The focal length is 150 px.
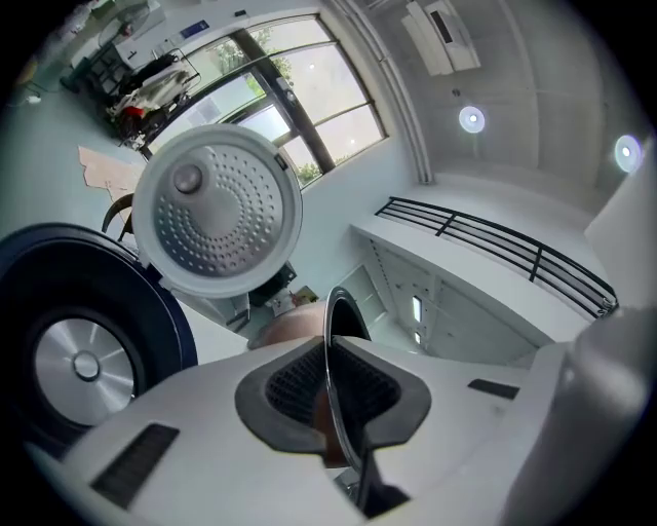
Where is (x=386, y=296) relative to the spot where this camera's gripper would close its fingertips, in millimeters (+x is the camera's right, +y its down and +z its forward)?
(2418, 1421, 6153)

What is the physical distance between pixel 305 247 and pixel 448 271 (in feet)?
9.697

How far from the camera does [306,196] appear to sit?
3258mm

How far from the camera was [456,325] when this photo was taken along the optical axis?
3004mm

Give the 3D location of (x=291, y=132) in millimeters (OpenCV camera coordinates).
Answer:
(-806, -2773, 2738)

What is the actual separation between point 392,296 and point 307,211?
493.2cm

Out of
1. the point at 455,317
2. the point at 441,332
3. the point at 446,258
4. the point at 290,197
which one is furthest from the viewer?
the point at 441,332

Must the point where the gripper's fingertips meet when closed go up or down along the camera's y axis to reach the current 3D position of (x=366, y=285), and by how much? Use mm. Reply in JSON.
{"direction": "down", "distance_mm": 791}

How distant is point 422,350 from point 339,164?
302.22 inches

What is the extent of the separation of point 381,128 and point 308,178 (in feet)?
8.734

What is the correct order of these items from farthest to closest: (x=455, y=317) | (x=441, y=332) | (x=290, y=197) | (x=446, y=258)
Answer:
(x=441, y=332) > (x=455, y=317) > (x=446, y=258) > (x=290, y=197)

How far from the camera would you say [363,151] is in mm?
3385

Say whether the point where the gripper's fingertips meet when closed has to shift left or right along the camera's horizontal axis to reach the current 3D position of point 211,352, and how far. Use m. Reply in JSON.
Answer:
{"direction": "left", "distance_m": 0.381}

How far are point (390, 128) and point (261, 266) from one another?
16.844ft

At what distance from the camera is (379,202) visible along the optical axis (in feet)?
13.648

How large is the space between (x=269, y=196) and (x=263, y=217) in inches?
1.46

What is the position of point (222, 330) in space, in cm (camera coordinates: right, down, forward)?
(-41.3, 26.8, 50.9)

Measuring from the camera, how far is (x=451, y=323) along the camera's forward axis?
10.410 feet

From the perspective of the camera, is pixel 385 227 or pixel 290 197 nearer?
pixel 290 197

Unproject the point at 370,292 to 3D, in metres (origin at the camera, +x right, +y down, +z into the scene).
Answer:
(1.543, 1.157, 5.670)

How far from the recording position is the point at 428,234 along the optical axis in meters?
2.466

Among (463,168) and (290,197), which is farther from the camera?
(463,168)

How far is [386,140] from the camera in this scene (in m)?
3.438

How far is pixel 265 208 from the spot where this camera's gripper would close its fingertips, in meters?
0.235

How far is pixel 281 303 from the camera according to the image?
321.4 cm

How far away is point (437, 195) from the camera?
11.378ft
